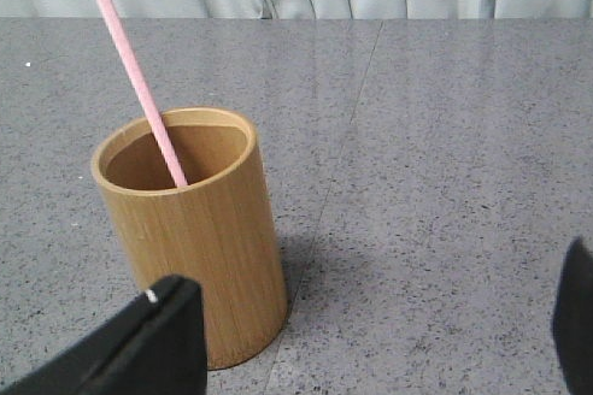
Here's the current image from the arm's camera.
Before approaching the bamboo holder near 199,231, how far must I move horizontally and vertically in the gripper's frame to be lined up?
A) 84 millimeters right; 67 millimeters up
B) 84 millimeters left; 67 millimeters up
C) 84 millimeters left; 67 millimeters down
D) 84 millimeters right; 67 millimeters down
C)
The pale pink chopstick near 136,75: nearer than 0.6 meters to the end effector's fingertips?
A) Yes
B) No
A)
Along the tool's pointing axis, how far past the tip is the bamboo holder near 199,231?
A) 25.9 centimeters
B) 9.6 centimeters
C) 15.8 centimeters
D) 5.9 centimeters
C)
